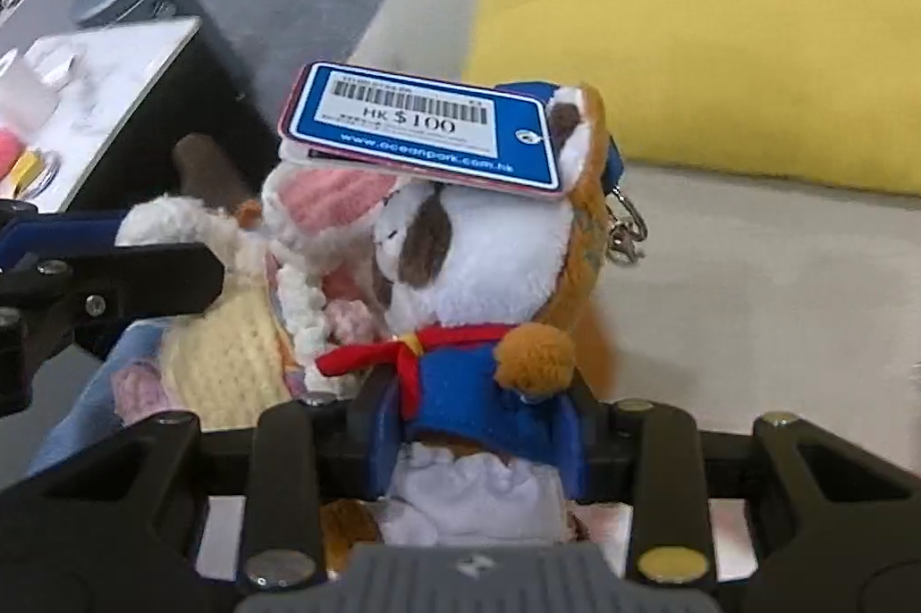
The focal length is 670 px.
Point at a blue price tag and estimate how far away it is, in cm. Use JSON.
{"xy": [419, 128], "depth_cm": 12.7}
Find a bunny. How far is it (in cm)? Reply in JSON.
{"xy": [232, 338], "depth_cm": 16.0}
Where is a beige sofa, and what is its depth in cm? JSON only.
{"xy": [804, 275], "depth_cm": 35.3}
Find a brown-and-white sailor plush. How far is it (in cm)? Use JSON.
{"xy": [482, 257], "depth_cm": 12.4}
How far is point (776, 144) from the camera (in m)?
0.363
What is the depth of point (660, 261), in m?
0.389
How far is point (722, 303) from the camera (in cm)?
36.1
